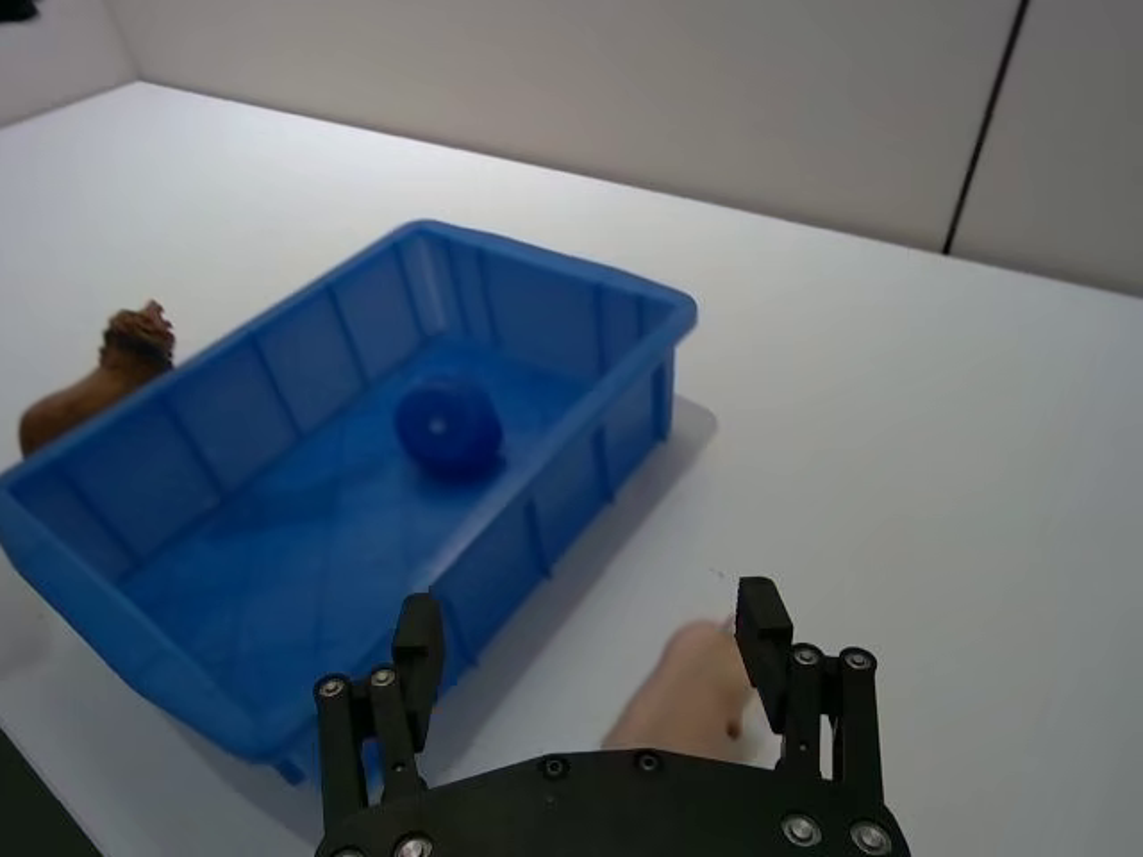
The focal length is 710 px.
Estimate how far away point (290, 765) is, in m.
0.223
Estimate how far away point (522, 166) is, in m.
0.599
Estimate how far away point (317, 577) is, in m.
0.304
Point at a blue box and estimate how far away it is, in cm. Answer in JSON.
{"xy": [233, 531], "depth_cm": 32.6}
